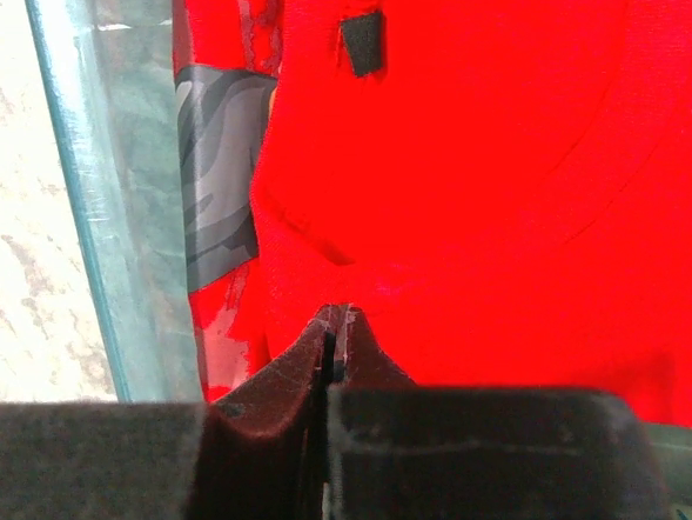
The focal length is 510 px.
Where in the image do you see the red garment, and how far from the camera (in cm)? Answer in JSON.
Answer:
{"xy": [559, 152], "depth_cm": 14.3}

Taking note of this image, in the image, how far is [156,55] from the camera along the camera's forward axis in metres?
0.191

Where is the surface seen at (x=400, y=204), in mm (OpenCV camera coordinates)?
(16, -17, 155)

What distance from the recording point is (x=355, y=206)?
15.6cm

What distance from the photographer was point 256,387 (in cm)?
8.6

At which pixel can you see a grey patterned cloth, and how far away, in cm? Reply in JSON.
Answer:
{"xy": [220, 165], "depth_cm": 14.5}

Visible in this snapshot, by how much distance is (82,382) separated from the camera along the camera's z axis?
0.228 m

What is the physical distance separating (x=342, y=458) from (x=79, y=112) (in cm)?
11.3

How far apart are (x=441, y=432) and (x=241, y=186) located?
127 mm

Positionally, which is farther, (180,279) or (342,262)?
(180,279)

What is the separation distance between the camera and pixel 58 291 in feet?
0.708

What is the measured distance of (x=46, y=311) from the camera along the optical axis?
0.218 metres

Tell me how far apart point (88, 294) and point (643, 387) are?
214 mm

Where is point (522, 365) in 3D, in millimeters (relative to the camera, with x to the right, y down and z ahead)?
(58, 35, 167)

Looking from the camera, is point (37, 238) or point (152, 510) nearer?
point (152, 510)

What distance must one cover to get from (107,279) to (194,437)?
0.347 ft

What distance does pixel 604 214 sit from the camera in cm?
14.6

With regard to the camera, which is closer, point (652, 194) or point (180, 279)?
point (652, 194)

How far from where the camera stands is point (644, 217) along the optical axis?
0.145 meters
